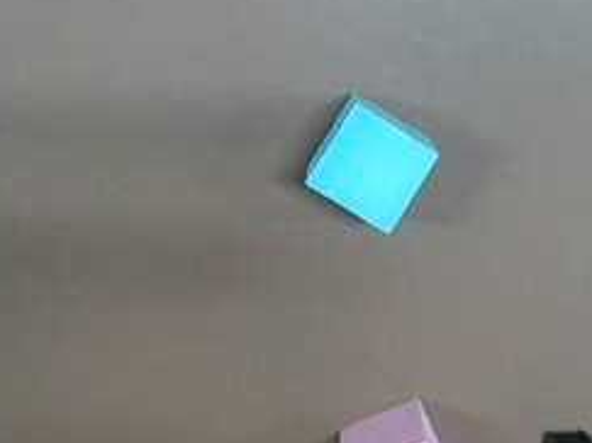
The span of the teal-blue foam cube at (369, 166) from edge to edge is six centimetres.
